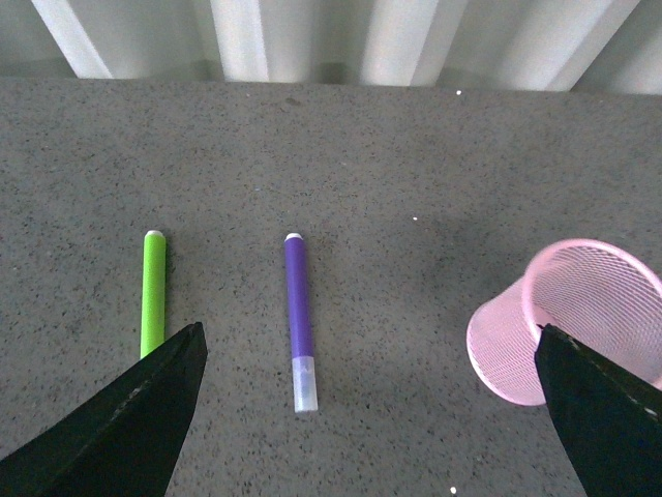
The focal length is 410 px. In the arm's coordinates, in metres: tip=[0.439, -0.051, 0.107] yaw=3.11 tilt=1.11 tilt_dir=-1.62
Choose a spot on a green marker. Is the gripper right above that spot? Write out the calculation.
Green marker: at (152, 328)
Spot straight below the gripper: (323, 455)
Error right in the picture ≈ -0.120 m
Error up in the picture ≈ 0.073 m
Picture right, in the arm's axes = (cos(yaw), sin(yaw)) = (cos(3.11), sin(3.11)) = (-1.000, 0.032)
Picture up, in the arm's axes = (-sin(yaw), cos(yaw)) = (-0.032, -1.000)
Move = error right × picture right + error up × picture up = -0.120 × (-1.000, 0.032) + 0.073 × (-0.032, -1.000) = (0.118, -0.077) m
Target = tip + move = (0.439, -0.051) + (0.118, -0.077) = (0.557, -0.128) m
Length of the move = √(0.118² + (-0.077)²) = 0.141 m
Lined up (within 0.02 m)? 0.141 ≥ 0.02, so no
